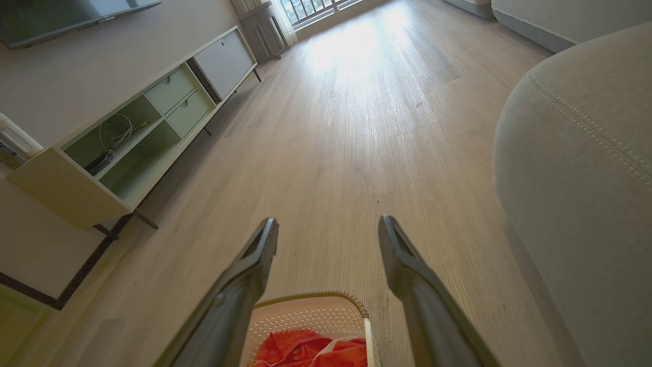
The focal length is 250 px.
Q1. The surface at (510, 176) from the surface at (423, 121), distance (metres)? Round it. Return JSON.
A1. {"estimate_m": 0.62}

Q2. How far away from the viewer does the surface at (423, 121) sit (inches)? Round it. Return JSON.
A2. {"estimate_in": 38}

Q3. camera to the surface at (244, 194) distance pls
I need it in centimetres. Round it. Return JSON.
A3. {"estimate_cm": 111}

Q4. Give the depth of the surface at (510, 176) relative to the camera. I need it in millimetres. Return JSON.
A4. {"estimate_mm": 386}

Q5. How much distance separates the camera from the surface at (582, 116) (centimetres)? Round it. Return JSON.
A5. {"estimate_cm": 26}

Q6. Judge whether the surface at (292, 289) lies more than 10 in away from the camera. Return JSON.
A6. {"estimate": true}

